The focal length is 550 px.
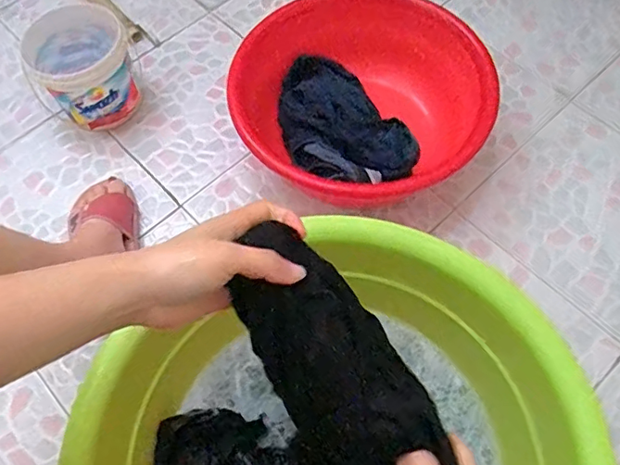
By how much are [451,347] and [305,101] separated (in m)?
0.41

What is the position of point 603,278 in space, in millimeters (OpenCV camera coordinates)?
(399, 62, 742)

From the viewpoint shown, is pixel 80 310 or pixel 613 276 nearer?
pixel 80 310

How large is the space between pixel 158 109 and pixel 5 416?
0.51m

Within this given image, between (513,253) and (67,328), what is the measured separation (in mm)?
621

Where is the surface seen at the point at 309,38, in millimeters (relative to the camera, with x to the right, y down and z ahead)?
(-1, -294, 828)

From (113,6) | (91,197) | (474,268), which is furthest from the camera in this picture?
(113,6)

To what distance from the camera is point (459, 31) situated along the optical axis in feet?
2.54

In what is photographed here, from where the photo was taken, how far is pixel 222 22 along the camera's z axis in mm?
1004

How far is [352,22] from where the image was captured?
0.82 metres

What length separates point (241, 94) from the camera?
77.9 cm

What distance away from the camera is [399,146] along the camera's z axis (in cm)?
76.2

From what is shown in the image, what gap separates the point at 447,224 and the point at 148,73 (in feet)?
1.85

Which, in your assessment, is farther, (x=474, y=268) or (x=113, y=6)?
(x=113, y=6)

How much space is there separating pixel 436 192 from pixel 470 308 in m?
0.26

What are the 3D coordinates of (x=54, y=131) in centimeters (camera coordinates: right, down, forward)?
(-42.0, -16.7, 89.8)

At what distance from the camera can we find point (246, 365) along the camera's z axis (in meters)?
0.66

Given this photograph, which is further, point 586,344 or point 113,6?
point 113,6

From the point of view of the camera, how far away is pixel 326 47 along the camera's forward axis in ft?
2.75

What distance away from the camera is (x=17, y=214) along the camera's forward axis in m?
0.84

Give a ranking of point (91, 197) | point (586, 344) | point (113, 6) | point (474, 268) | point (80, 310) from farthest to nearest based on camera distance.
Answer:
point (113, 6)
point (91, 197)
point (586, 344)
point (474, 268)
point (80, 310)

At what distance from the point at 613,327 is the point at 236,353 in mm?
490

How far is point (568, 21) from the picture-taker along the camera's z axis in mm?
931
